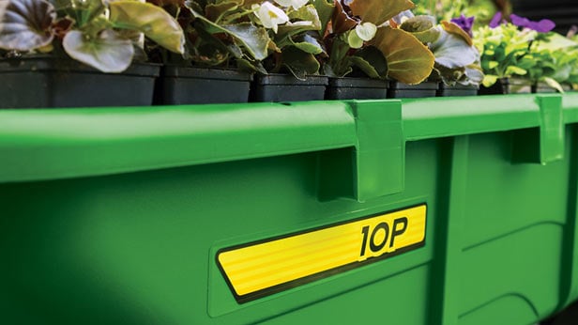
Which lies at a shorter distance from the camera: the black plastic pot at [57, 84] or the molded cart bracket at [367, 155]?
The black plastic pot.
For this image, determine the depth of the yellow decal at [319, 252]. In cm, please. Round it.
110 cm.
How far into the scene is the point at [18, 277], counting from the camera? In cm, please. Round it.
90 cm.
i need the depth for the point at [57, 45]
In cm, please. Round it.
94 cm.
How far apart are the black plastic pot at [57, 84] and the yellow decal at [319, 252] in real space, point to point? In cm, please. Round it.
26 cm.
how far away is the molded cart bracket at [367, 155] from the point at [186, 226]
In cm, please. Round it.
16 cm.
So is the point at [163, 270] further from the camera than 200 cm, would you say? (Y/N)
N.
